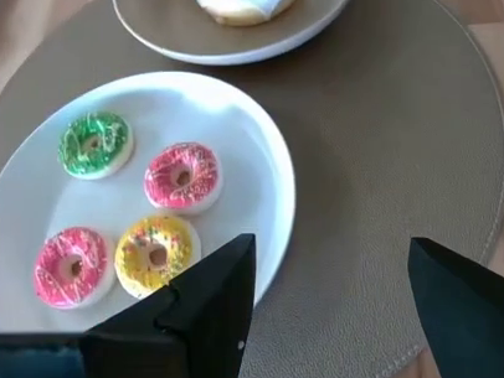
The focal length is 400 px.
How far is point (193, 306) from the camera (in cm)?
6.5
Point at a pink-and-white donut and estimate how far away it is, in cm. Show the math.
Pixel: (73, 268)
Edge pixels: (74, 227), (74, 307)
Apparent span = 307 - 227 = 80 px
Actual span ≈ 4.8 cm
Depth = focal length · actual span / apparent span = 400 · 4.8 / 80 = 24.0 cm
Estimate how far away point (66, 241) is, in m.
0.241
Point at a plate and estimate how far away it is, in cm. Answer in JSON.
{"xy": [181, 107], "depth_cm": 28.7}
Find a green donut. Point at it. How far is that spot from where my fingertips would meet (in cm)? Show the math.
Where the fingertips would meet: at (341, 258), depth ≈ 11.0 cm
Green donut: at (96, 145), depth ≈ 26.9 cm
Ahead = object depth - fingertip depth = 26.9 - 11.0 = 15.9 cm
Right of the fingertips ≈ -15.0 cm
Down from the fingertips ≈ -4.8 cm
Distance = √(ahead² + right² + down²) = √(15.9² + (-15.0)² + (-4.8)²) = 22.4 cm
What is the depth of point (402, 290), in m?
0.229
